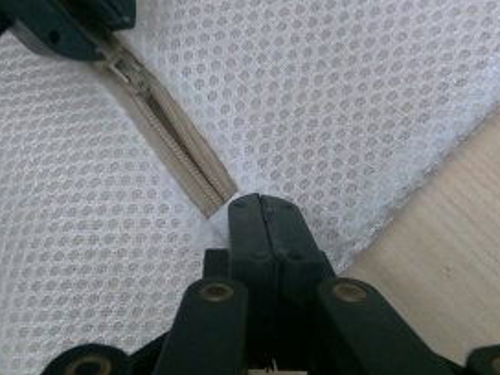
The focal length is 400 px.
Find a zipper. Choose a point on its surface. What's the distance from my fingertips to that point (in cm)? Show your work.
Where the fingertips would meet: at (257, 228), depth ~ 11.2 cm
Zipper: at (170, 133), depth ~ 11.8 cm
Forward = object depth - fingertip depth = 11.8 - 11.2 = 0.6 cm
Right of the fingertips ~ -2.5 cm
Down from the fingertips ~ -2.8 cm
Straight-line distance = sqrt(forward**2 + right**2 + down**2) = sqrt(0.6**2 + (-2.5)**2 + (-2.8)**2) = 3.8 cm
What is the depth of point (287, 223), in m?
0.085
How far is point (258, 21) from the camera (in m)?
0.117
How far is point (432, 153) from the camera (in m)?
0.107
